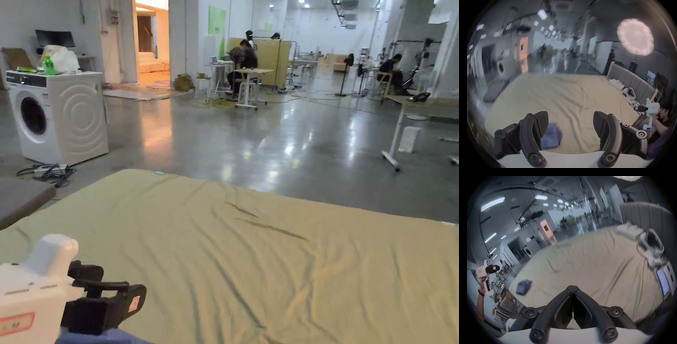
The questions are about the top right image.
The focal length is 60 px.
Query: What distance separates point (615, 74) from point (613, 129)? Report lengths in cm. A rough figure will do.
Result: Somewhere around 145 centimeters.
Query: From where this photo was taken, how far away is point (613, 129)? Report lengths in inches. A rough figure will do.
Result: Its depth is about 2 inches.
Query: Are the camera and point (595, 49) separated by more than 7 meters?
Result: no
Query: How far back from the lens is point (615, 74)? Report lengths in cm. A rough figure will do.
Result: Roughly 114 centimeters.
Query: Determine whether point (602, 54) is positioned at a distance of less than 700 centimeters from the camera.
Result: yes
